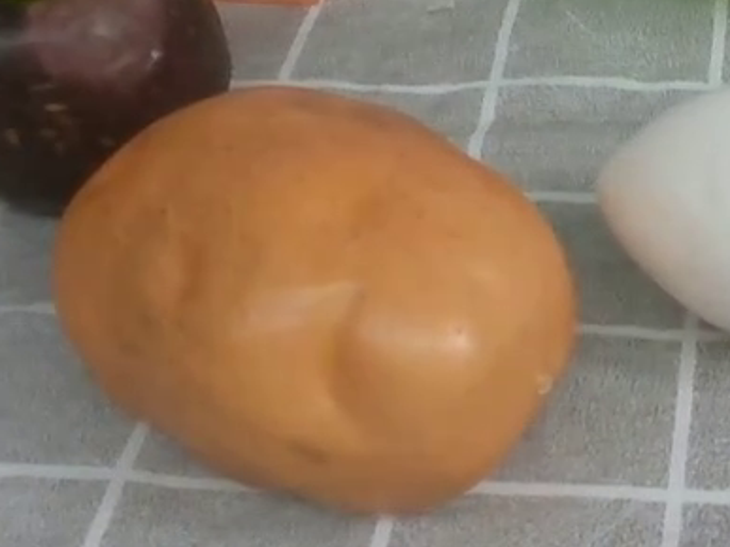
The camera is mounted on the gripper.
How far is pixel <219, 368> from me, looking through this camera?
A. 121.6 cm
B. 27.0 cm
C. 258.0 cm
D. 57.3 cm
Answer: B. 27.0 cm
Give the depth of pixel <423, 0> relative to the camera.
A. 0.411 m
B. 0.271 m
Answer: A. 0.411 m
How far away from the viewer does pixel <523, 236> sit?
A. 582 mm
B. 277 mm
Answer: B. 277 mm
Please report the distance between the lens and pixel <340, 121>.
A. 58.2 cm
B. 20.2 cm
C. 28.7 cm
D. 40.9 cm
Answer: C. 28.7 cm
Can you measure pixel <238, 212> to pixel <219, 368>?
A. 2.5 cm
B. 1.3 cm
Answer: A. 2.5 cm
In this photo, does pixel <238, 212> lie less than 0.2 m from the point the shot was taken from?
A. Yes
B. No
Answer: B. No
